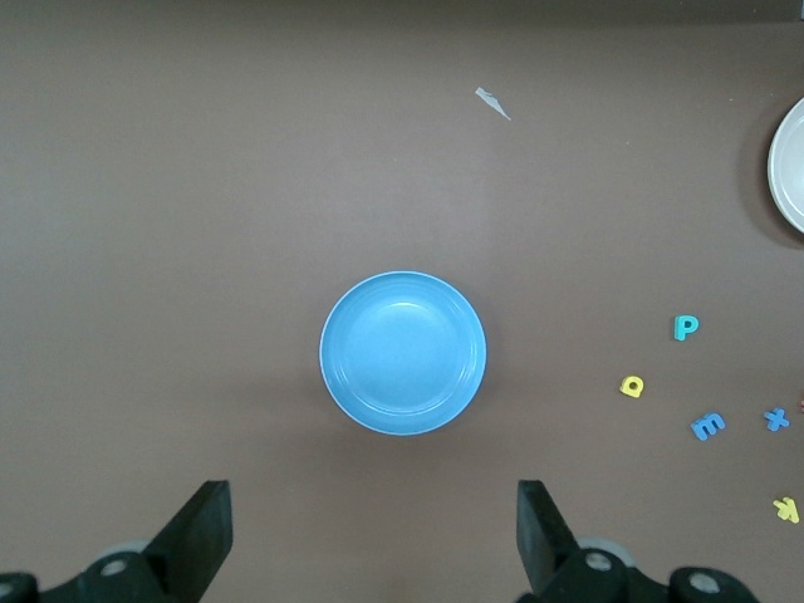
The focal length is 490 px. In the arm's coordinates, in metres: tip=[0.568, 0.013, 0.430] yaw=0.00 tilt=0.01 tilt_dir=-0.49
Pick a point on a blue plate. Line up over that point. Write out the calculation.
Blue plate: at (403, 342)
Where the gripper would land: (394, 325)
Gap right in the picture ~ 0.011 m
Gap up in the picture ~ -0.021 m
Picture right, in the arm's axes = (cos(yaw), sin(yaw)) = (cos(0.00), sin(0.00)) = (1.000, 0.000)
Picture up, in the arm's axes = (-sin(yaw), cos(yaw)) = (0.000, 1.000)
Move = gap right * picture right + gap up * picture up = 0.011 * (1.000, 0.000) + (-0.021) * (0.000, 1.000) = (0.011, -0.021) m
Goal = tip + move = (0.568, 0.013) + (0.011, -0.021) = (0.579, -0.008) m
Length of the move = sqrt(0.011**2 + (-0.021)**2) = 0.024 m
Lined up before the move (within 0.02 m)? 0.024 >= 0.02, so no
